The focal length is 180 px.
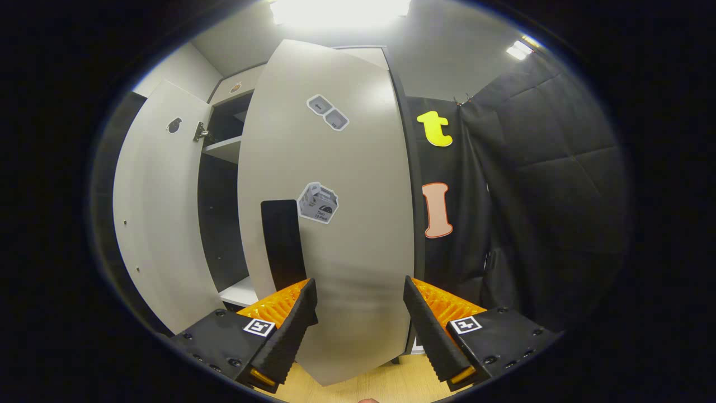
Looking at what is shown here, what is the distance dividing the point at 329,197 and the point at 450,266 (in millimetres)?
948

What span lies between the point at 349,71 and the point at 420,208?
0.363m

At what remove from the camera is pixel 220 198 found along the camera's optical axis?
0.400 meters

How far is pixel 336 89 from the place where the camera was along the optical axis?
11.18 inches

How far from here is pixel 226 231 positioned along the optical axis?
0.417 meters

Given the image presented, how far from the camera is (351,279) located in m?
0.284

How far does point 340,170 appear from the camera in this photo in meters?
0.282

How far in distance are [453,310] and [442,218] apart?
911mm

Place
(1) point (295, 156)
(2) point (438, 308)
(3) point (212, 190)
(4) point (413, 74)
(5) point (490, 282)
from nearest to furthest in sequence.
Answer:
(2) point (438, 308)
(1) point (295, 156)
(3) point (212, 190)
(5) point (490, 282)
(4) point (413, 74)

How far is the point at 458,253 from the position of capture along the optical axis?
902 millimetres

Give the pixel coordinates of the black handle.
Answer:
(282, 243)

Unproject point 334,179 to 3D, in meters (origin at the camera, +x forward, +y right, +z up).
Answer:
(0.280, -0.039, 0.045)

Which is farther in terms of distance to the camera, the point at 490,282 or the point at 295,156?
the point at 490,282

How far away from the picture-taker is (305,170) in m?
0.272

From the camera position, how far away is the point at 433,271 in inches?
35.13

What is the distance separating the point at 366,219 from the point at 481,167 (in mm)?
951

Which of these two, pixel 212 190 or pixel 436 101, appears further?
pixel 436 101

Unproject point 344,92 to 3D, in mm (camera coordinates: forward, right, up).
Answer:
(286, -29, 249)
